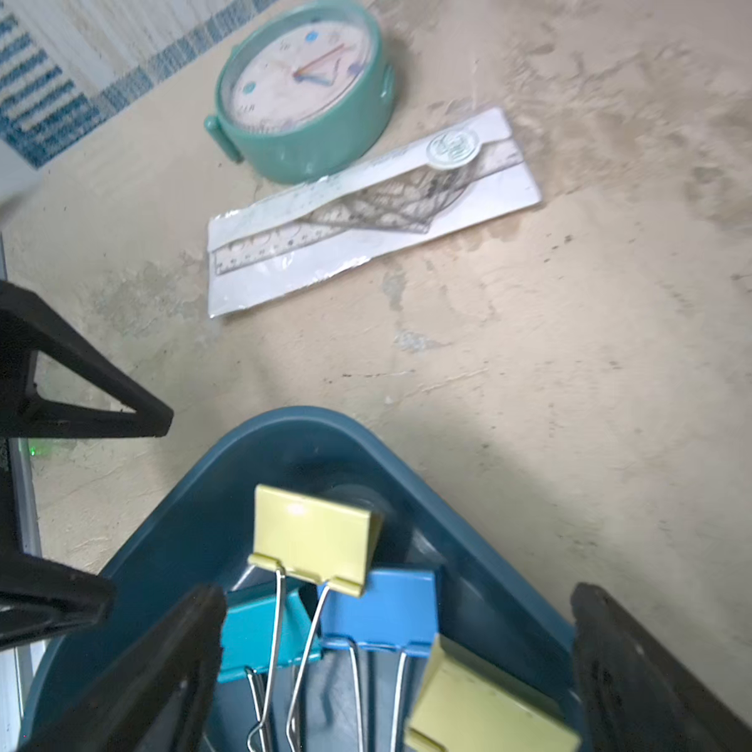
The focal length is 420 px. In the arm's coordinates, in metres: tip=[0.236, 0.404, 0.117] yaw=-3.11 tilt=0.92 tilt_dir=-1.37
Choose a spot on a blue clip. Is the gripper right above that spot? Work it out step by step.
Blue clip: at (388, 620)
Spot straight below the gripper: (445, 603)
Gap right in the image ≈ -0.023 m
Gap up in the image ≈ -0.006 m
Image right, in the arm's axes = (cos(yaw), sin(yaw)) = (cos(-3.11), sin(-3.11)) = (-1.000, -0.032)
Image up, in the arm's axes = (-sin(yaw), cos(yaw)) = (0.032, -1.000)
Move = gap right * image right + gap up * image up = -0.023 * (-1.000, -0.032) + (-0.006) * (0.032, -1.000) = (0.023, 0.007) m
New position = tip + move = (0.236, 0.404) + (0.023, 0.007) = (0.259, 0.411) m
Distance to move = sqrt(0.023^2 + 0.007^2) = 0.024 m
Lined up (within 0.02 m)? 0.024 >= 0.02, so no
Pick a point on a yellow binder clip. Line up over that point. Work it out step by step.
Yellow binder clip: at (476, 709)
Spot straight below the gripper: (445, 603)
Gap right in the image ≈ 0.011 m
Gap up in the image ≈ -0.031 m
Image right, in the arm's axes = (cos(yaw), sin(yaw)) = (cos(-3.11), sin(-3.11)) = (-1.000, -0.032)
Image up, in the arm's axes = (-sin(yaw), cos(yaw)) = (0.032, -1.000)
Move = gap right * image right + gap up * image up = 0.011 * (-1.000, -0.032) + (-0.031) * (0.032, -1.000) = (-0.012, 0.031) m
New position = tip + move = (0.236, 0.404) + (-0.012, 0.031) = (0.224, 0.435) m
Distance to move = sqrt((-0.012)^2 + 0.031^2) = 0.033 m
Lined up before the move (within 0.02 m)? 0.033 >= 0.02, so no
